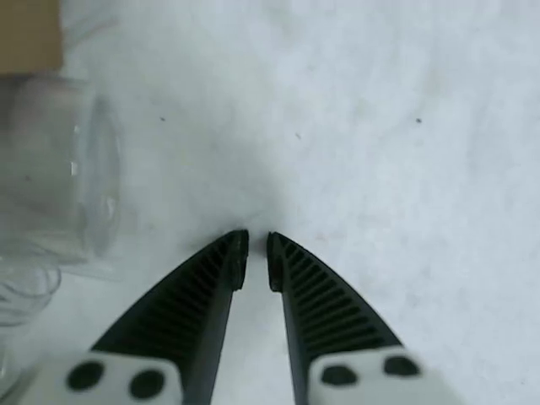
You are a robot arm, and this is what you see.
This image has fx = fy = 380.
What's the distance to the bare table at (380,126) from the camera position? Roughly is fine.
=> 11 cm
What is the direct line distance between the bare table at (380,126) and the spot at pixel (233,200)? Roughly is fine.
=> 5 cm
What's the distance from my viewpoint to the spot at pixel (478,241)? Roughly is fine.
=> 13 cm
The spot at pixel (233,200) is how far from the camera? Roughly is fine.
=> 12 cm
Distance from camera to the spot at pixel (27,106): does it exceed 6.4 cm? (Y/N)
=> Y
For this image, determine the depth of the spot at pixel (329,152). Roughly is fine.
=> 11 cm
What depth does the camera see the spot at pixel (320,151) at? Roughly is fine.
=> 11 cm
